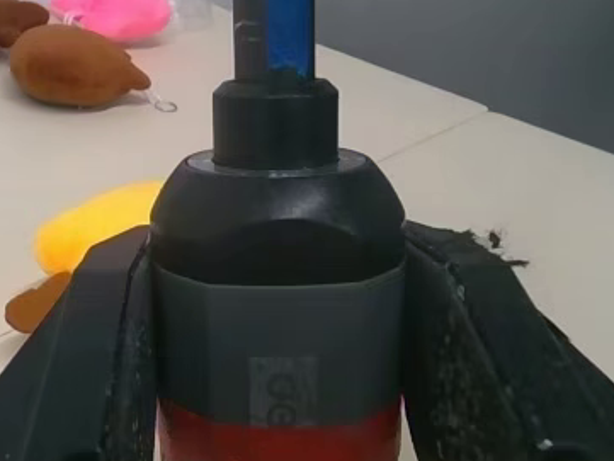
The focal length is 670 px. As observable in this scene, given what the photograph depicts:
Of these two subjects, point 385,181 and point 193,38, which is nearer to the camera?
point 385,181

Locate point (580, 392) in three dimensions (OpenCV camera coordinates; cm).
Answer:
(2.5, 1.5, 6.8)

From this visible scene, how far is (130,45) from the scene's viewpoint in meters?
0.601

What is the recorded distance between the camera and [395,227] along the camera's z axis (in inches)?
3.36

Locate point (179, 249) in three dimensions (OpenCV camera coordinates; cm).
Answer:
(-1.6, 0.2, 8.2)

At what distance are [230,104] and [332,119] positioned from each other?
13mm

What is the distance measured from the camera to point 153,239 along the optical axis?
8.7cm

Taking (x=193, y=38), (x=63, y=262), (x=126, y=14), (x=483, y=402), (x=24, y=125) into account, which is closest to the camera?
(x=483, y=402)

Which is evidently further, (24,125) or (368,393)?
(24,125)

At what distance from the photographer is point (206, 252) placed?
0.080 m

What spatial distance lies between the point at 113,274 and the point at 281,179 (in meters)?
0.023

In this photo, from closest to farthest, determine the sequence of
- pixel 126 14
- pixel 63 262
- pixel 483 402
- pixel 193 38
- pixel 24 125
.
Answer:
pixel 483 402 < pixel 63 262 < pixel 24 125 < pixel 126 14 < pixel 193 38

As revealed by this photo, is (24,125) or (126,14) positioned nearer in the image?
(24,125)

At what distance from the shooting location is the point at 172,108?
0.489 metres

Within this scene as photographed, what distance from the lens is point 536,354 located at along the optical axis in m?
0.069

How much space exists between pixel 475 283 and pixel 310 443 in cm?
2.7

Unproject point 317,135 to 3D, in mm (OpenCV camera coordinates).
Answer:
(1, -12, 84)

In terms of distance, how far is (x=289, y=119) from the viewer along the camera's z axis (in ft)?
0.270

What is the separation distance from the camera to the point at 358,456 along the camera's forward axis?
86 mm

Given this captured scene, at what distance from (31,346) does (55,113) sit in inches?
16.19

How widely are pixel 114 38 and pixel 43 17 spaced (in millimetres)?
65

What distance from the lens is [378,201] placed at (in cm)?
8.5

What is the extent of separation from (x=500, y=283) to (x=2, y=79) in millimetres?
483
